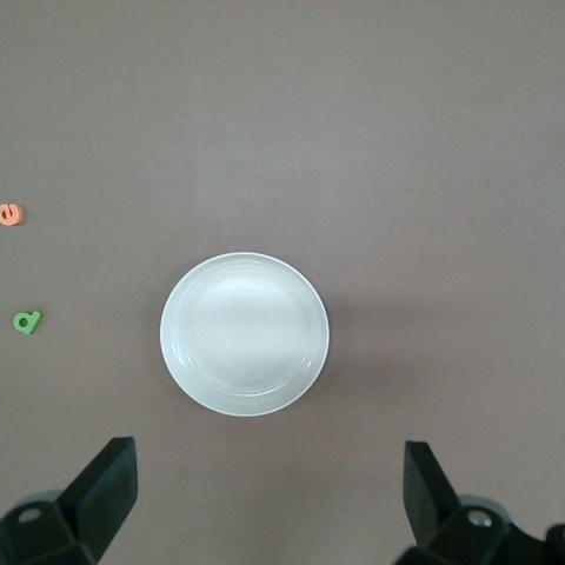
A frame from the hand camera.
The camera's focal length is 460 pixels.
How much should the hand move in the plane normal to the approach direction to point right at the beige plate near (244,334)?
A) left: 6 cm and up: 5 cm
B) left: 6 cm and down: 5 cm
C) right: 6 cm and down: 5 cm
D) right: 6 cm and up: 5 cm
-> B
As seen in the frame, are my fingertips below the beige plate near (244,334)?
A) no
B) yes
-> B
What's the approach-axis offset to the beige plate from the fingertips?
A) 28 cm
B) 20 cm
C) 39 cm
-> C
